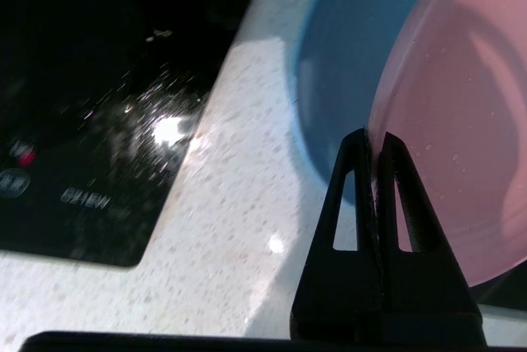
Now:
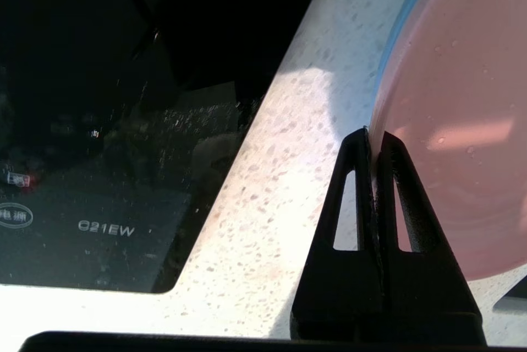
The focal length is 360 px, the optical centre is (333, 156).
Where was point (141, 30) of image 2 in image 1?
[125, 37]
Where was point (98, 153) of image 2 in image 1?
[84, 132]
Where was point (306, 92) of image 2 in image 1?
[245, 88]
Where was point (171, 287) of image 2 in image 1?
[137, 265]
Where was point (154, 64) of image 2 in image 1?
[133, 62]
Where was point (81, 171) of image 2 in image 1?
[70, 146]
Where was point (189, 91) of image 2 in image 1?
[158, 84]
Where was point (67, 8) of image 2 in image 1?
[76, 20]
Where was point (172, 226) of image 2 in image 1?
[140, 202]
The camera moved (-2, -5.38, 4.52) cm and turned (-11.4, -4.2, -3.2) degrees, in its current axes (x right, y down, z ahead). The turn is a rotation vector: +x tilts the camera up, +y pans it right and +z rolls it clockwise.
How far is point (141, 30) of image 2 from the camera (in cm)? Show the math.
In image 1: (125, 37)
Lens distortion: small
With the camera's turn undone = (125, 37) rotated by (11.4, 4.2, 3.2) degrees = (151, -54)
Shift in y = -54 - 30 = -84 px
Pixels from centre = -54 - 156 = -210 px
Depth = (focal length * move down - pixels from centre * move ahead) / shift = (360 * (-5.38) - (-210) * 4.52) / (-84) = (-1936.8 - (-949.2)) / (-84) = -987.6 / (-84) = 11.8 cm
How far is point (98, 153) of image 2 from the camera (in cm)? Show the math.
In image 1: (84, 132)
Lens distortion: small
With the camera's turn undone = (84, 132) rotated by (11.4, 4.2, 3.2) degrees = (117, 48)
Shift in y = 48 - 153 = -105 px
Pixels from centre = 48 - 156 = -108 px
Depth = (focal length * move down - pixels from centre * move ahead) / shift = (360 * (-5.38) - (-108) * 4.52) / (-105) = (-1936.8 - (-488.16)) / (-105) = -1448.64 / (-105) = 13.8 cm
